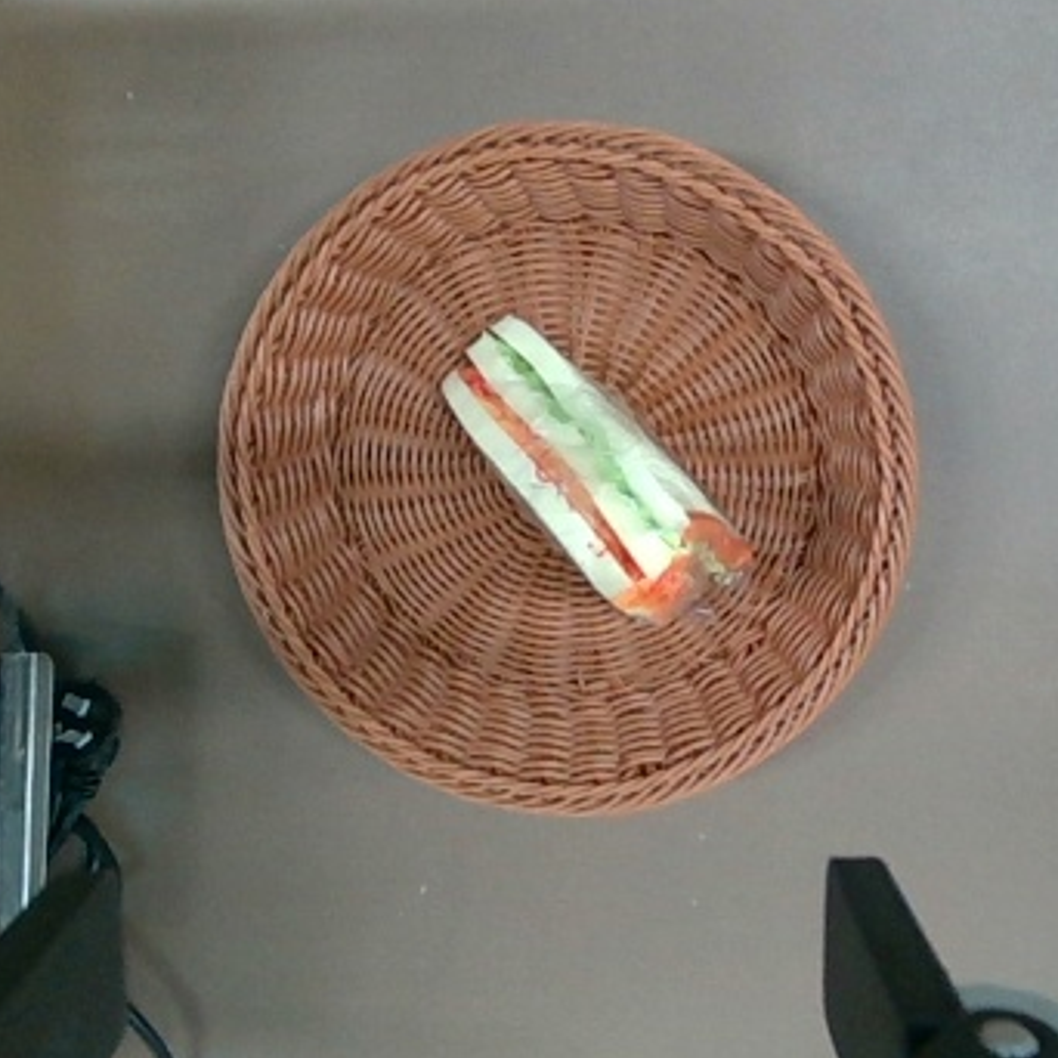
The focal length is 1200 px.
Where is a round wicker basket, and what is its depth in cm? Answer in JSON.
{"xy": [366, 635], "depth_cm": 54.3}
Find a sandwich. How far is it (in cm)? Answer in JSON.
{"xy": [598, 474], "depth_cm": 45.1}
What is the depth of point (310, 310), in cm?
50.4
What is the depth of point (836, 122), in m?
0.527
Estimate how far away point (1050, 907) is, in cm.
58.1
